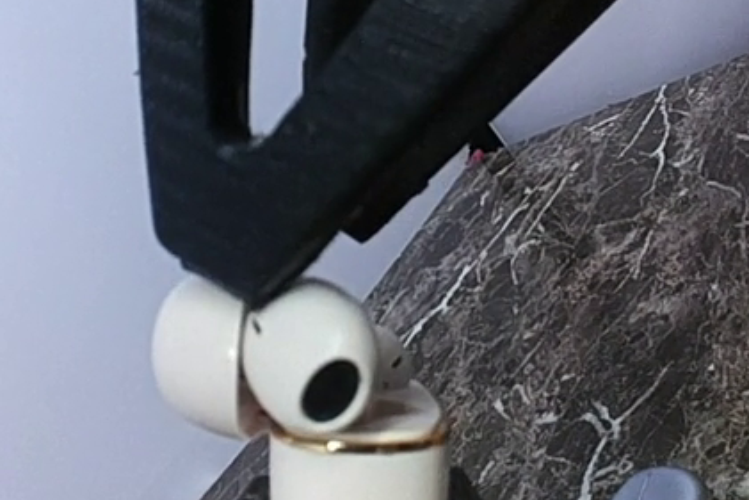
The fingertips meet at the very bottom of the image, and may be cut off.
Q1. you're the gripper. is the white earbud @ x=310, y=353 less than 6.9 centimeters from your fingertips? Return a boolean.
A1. true

